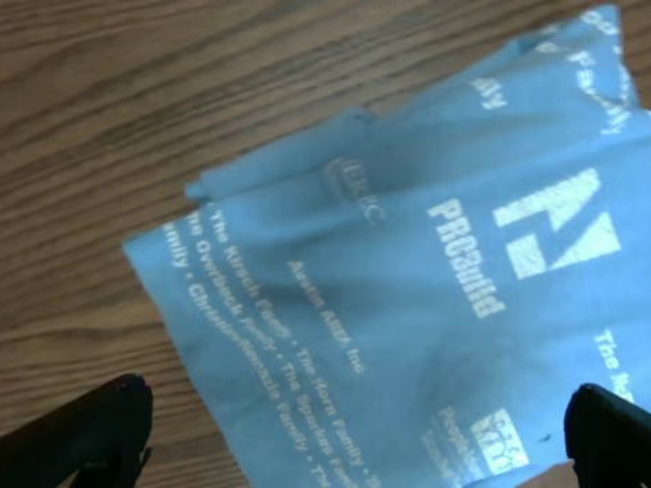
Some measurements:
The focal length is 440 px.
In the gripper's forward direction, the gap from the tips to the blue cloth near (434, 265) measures 80 mm.
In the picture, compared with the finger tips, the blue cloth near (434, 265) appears higher.
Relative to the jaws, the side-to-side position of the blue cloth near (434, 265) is 29 mm right.
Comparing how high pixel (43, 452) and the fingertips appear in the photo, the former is lower.
